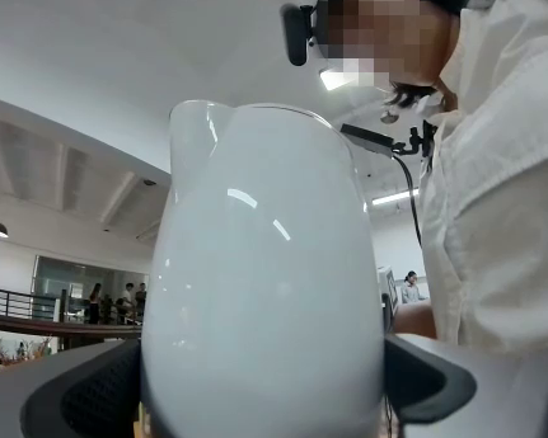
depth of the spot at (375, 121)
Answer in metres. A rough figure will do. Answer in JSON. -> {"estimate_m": 2.51}
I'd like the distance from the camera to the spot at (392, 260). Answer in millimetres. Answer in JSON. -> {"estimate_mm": 3982}
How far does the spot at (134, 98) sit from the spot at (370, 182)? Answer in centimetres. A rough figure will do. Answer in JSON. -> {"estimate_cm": 398}
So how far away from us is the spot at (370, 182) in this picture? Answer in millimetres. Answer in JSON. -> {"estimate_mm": 3759}
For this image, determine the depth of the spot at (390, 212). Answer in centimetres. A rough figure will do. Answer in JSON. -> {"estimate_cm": 421}
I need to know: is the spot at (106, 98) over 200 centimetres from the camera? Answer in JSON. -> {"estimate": false}
